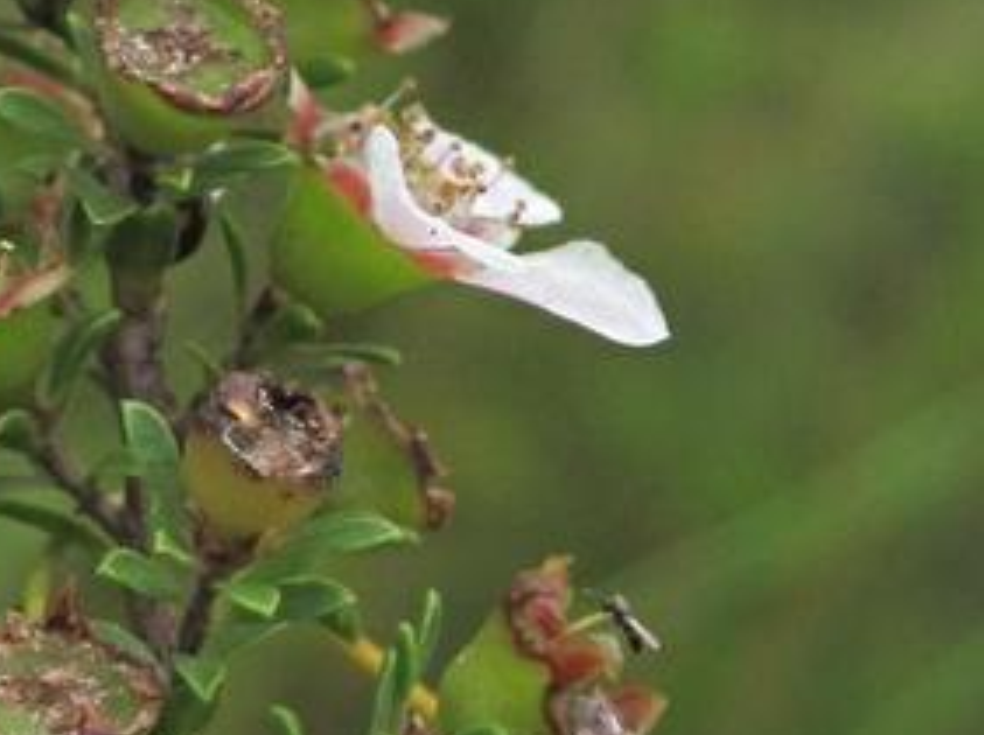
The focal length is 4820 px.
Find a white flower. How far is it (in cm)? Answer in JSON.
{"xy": [477, 222], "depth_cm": 16.4}
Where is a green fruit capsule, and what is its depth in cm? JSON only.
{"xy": [43, 712], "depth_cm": 14.4}
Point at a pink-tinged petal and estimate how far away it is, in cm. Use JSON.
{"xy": [579, 288], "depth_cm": 15.6}
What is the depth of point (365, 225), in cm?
15.3
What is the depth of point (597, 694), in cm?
15.6
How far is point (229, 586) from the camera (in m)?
0.150
